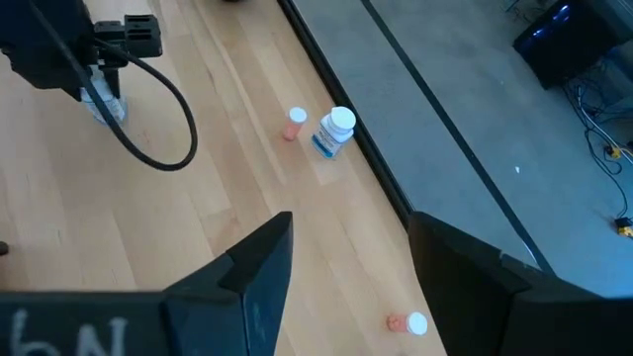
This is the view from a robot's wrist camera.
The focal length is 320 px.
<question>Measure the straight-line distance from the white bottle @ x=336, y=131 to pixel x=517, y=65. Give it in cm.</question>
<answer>249.8 centimetres</answer>
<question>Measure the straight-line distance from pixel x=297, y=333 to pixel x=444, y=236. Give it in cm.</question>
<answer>38.2 centimetres</answer>
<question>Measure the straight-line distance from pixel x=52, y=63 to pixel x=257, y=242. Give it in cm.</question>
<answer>29.8 centimetres</answer>
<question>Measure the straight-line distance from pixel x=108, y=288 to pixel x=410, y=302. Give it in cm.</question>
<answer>40.2 centimetres</answer>
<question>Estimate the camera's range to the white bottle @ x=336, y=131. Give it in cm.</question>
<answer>47.5 centimetres</answer>
